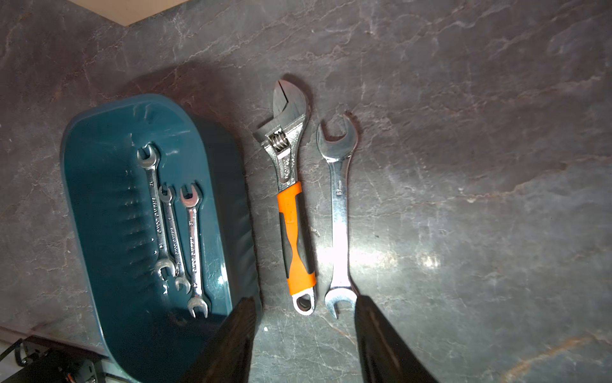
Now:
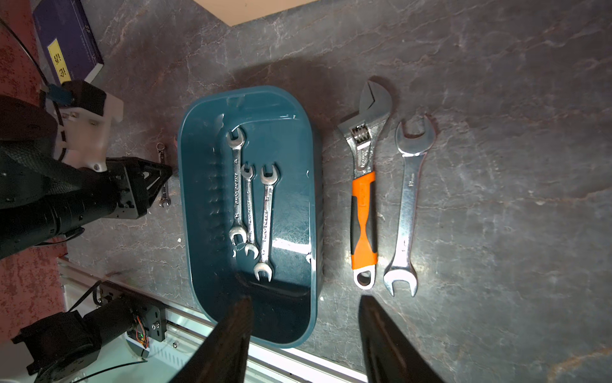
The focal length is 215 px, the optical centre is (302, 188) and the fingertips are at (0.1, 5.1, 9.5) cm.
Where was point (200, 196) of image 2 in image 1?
[114, 229]
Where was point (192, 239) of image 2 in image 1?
[102, 281]
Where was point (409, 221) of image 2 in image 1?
[343, 233]
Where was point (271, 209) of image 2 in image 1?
[198, 235]
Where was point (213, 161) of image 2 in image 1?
[124, 187]
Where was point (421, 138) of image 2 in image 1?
[343, 140]
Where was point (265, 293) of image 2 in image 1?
[203, 331]
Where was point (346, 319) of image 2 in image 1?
[293, 348]
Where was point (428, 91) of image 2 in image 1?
[345, 87]
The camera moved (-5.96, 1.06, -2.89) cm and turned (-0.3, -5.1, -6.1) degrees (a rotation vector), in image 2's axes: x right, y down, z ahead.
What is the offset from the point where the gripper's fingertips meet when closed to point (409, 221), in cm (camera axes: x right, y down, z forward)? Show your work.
Match in image 1: (343, 233)
Lens distortion: small
Corrected for the turn = (343, 233) rotated by (0.3, 5.1, 6.1) degrees = (358, 238)
Parallax in x = 358 - 409 = -51 px
Pixels from centre = 358 - 302 = 56 px
Depth = (focal length * move right - pixels from centre * move ahead) / parallax = (215 * (-5.96) - 56 * (-2.89)) / (-51) = (-1281.4 - (-161.84)) / (-51) = -1119.56 / (-51) = 22.0 cm
Right of the camera ≈ 11.0 cm
Down from the camera ≈ 3.1 cm
Offset = (right, down, depth) - fingertips = (11.0, 3.1, 22.0) - (0.1, 5.1, 9.5) = (10.9, -2.0, 12.5) cm
Is that point where the fingertips would close? no
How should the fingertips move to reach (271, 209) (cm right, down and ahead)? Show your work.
Match in image 1: (198, 235)
Lens distortion: small
Corrected for the turn = (198, 235) rotated by (0.3, 5.1, 6.1) degrees = (217, 222)
Parallax in x = 217 - 271 = -54 px
Pixels from centre = 217 - 302 = -85 px
Depth = (focal length * move right - pixels from centre * move ahead) / parallax = (215 * (-5.96) - (-85) * (-2.89)) / (-54) = (-1281.4 - 245.65) / (-54) = -1527.05 / (-54) = 28.3 cm
Right of the camera ≈ -4.0 cm
Down from the camera ≈ 2.5 cm
Offset = (right, down, depth) - fingertips = (-4.0, 2.5, 28.3) - (0.1, 5.1, 9.5) = (-4.1, -2.6, 18.8) cm
Is that point where the fingertips would close? no
